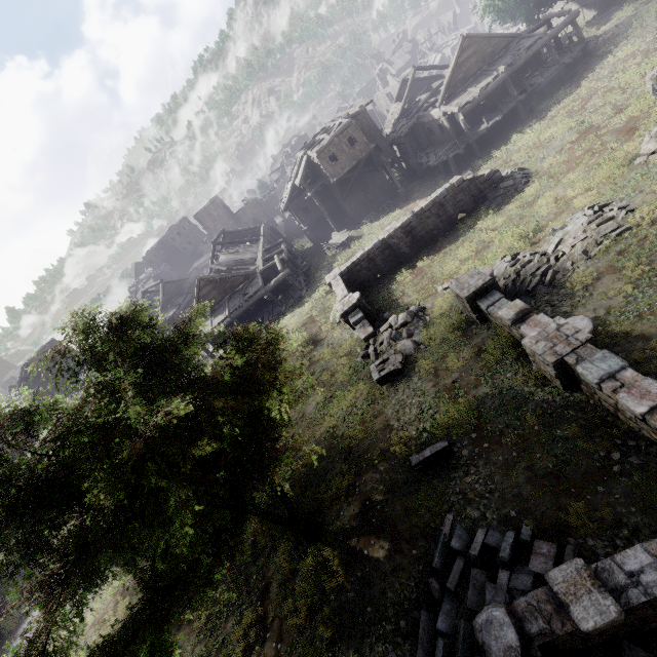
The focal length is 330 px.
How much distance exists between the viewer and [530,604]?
211 inches

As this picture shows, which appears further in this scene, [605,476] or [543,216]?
[543,216]

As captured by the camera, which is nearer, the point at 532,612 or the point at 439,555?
the point at 532,612

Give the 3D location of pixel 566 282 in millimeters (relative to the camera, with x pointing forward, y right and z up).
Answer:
(12805, 9263, 1781)

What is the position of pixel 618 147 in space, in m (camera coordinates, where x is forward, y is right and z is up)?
(15.96, 14.09, 8.80)

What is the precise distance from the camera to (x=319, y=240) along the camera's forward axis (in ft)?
136

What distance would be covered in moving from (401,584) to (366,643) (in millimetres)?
1502

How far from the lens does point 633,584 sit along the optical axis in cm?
488

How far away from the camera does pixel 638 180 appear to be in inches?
534

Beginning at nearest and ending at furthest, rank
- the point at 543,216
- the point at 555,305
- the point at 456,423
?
the point at 456,423 → the point at 555,305 → the point at 543,216

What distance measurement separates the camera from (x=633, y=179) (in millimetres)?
13750

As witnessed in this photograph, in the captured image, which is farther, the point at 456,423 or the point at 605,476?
the point at 456,423

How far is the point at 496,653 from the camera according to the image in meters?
5.14

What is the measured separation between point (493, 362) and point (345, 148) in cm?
2703

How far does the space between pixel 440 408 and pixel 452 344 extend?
3290 mm

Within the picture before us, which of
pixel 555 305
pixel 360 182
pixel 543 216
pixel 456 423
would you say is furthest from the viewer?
pixel 360 182

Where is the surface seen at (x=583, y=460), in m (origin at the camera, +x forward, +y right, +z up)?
(8.26, 6.41, -3.32)

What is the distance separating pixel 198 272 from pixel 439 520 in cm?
6159

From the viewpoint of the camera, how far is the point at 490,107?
29.4 m

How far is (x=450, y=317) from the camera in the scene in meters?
15.6

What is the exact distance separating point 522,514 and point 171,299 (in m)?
44.2

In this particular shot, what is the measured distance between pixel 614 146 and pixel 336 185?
22.0 metres

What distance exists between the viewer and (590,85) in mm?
23531
